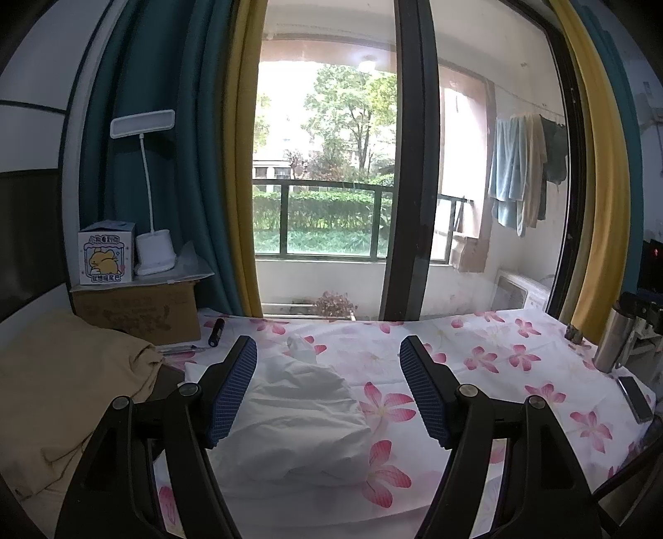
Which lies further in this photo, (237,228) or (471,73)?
(471,73)

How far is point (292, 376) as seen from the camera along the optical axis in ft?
1.022

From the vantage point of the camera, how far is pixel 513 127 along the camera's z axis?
1111mm

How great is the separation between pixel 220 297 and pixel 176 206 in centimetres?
24.0

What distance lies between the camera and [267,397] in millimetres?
271

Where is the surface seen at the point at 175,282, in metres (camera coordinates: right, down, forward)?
(-0.267, 0.018, 0.390)

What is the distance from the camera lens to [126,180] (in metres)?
0.417

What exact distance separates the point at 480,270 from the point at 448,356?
2031 mm

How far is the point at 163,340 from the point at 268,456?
1.105 ft

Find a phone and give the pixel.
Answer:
(636,398)

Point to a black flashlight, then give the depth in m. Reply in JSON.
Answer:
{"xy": [216, 331], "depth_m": 0.472}

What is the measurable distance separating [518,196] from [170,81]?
66.67 inches

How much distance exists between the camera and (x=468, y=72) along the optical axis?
1337mm

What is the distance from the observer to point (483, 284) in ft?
7.020

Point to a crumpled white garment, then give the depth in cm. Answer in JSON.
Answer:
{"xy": [298, 419], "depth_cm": 24.4}

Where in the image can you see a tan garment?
[62,393]

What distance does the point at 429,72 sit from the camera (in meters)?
0.485

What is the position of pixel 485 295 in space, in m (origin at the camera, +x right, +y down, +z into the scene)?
(1.525, 0.235, 2.145)

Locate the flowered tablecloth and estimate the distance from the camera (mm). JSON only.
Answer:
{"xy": [497, 356], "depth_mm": 451}

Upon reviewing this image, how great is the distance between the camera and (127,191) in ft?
1.412

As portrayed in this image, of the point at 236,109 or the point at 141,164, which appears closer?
the point at 236,109

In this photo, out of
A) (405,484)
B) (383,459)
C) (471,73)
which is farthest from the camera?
(471,73)

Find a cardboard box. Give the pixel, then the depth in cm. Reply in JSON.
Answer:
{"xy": [140, 311], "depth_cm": 37.0}
